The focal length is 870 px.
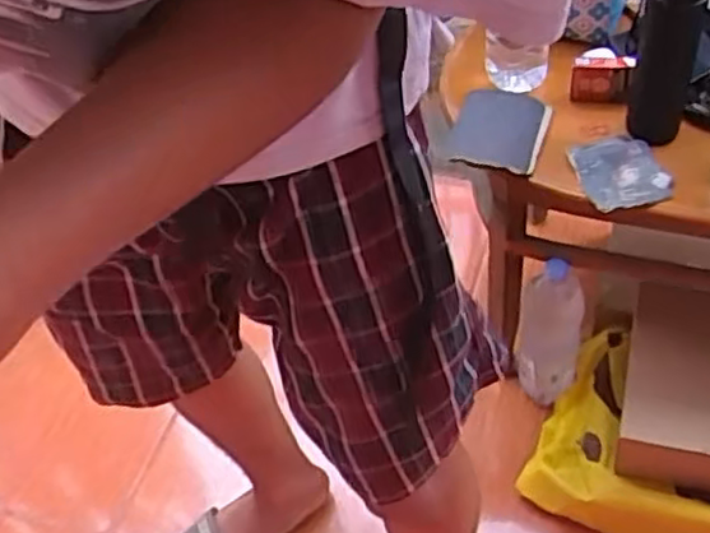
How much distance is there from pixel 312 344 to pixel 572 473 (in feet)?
2.41

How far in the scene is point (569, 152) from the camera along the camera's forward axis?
107.0 cm

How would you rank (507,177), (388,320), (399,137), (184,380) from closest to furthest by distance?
(399,137) < (388,320) < (184,380) < (507,177)

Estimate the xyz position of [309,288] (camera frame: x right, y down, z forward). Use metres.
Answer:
(-0.030, 0.014, 0.607)

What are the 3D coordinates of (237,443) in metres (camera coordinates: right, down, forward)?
(-0.141, 0.216, 1.126)

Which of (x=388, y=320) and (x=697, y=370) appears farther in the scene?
(x=697, y=370)

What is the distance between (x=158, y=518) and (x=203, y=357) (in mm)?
718

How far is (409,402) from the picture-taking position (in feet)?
2.23

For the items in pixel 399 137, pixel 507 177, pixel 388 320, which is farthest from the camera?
pixel 507 177

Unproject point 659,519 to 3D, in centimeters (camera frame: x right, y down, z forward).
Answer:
(41.8, 34.6, 118.1)

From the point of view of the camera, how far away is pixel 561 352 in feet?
4.26

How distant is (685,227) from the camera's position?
1147mm

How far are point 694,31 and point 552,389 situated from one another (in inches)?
23.57

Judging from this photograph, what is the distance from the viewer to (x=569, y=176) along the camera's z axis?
3.333 ft

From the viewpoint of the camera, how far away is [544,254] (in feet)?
3.88

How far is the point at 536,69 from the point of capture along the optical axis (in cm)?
116.9

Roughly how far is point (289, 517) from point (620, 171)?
65.1 centimetres

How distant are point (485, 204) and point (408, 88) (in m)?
0.70

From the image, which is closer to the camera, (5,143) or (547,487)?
(5,143)

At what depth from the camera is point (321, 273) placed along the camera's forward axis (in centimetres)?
59.8

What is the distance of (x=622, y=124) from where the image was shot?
1.10m

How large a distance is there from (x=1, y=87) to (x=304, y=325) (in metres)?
0.25

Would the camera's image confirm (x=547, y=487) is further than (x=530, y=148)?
Yes
